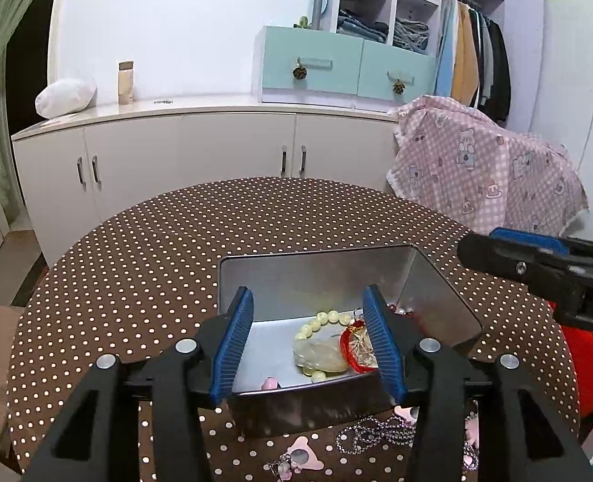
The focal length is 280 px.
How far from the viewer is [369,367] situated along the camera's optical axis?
16.7 cm

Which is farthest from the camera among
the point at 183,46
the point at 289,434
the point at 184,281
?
the point at 183,46

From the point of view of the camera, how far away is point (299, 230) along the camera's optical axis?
331mm

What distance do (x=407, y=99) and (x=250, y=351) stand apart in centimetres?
114.6

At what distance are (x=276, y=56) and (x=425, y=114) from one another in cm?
58.6

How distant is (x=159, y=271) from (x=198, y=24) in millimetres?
1241

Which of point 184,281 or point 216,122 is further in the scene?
point 216,122

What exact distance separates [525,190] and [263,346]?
3.058ft

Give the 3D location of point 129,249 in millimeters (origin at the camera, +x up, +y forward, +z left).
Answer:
(-12, 267, 182)

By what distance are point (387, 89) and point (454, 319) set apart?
42.16 inches

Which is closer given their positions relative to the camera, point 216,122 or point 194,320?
point 194,320

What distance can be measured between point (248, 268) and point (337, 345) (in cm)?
7.9

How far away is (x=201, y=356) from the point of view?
7.7 centimetres

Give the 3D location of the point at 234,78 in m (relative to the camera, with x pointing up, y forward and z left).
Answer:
(0.739, 1.116, 0.295)

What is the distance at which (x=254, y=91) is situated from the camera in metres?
1.029

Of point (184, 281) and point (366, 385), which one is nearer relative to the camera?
point (366, 385)

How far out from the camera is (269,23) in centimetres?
99.5

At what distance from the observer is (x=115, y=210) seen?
2.887 feet

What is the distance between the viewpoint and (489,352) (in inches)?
7.27

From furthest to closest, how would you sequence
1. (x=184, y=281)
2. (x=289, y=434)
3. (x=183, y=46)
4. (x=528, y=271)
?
(x=183, y=46) → (x=184, y=281) → (x=289, y=434) → (x=528, y=271)

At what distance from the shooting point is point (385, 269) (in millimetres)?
205

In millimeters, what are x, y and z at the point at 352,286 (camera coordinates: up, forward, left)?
(-35, 208, -42)

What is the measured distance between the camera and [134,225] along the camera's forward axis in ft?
1.003
